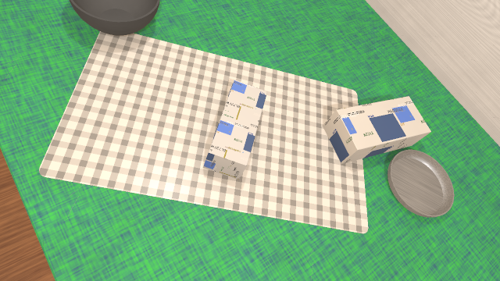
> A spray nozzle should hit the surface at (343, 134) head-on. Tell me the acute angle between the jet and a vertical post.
90°
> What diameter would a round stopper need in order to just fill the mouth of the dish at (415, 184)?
4 inches
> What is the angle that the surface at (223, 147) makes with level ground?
0°
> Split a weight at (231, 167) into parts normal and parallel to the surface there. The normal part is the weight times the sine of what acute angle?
0°
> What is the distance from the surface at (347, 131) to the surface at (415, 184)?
6 inches
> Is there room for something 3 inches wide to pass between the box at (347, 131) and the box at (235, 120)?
Yes
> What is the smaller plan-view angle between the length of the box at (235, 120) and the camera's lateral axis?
76°
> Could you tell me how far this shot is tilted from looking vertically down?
33°
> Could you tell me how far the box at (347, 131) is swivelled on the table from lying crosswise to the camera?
20°
